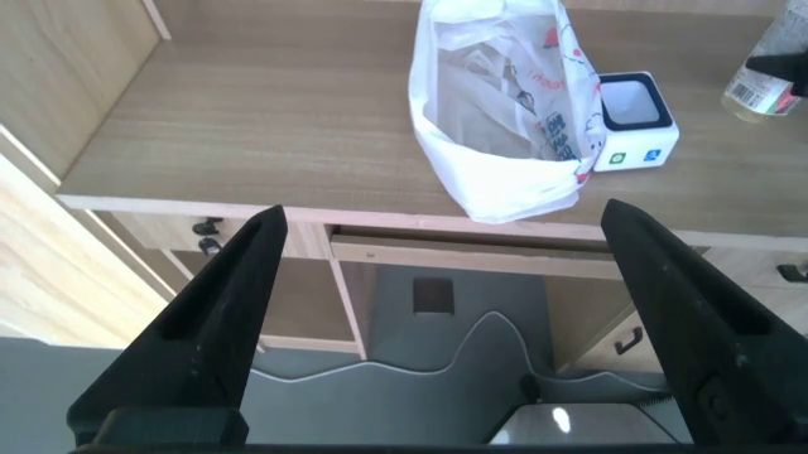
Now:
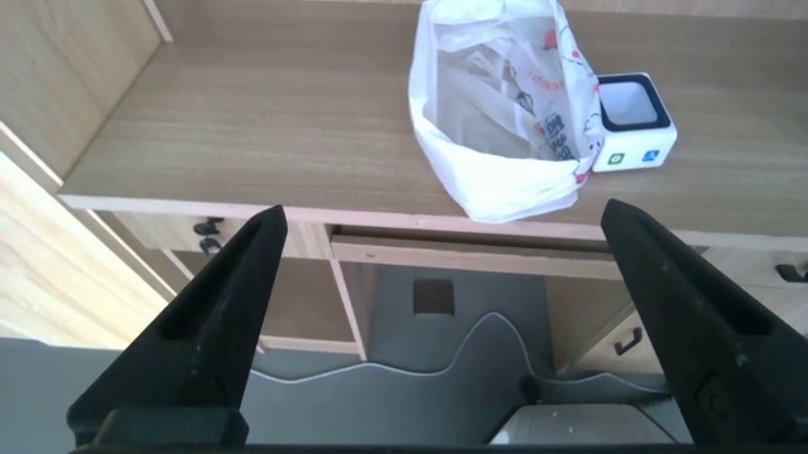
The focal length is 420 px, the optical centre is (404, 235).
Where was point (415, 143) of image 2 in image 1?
[416, 142]
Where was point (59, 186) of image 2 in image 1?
[57, 186]
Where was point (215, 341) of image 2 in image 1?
on the gripper
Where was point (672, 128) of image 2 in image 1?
[674, 127]
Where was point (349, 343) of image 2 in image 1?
[349, 342]
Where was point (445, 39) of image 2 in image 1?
[445, 38]
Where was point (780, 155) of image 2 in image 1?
[783, 154]
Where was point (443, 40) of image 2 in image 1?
[443, 39]
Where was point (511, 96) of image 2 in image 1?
[512, 95]
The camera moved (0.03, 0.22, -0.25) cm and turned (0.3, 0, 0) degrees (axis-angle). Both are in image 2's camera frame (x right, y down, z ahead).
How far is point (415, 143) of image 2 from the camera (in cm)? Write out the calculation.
Same point in image 1: (416, 142)
Lens distortion: small
Without the rotation = (416, 142) rotated by (-0.3, 0, 0) degrees = (416, 144)
Shift in x = 416 - 415 = 1 px, too small to triangulate
Depth ≈ 51.1 cm
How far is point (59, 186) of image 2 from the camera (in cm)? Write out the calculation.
Same point in image 1: (57, 186)
Lens distortion: small
Without the rotation = (57, 186) rotated by (-0.3, 0, 0) degrees = (57, 188)
Shift in x = 57 - 59 = -2 px, too small to triangulate
Depth ≈ 47.8 cm
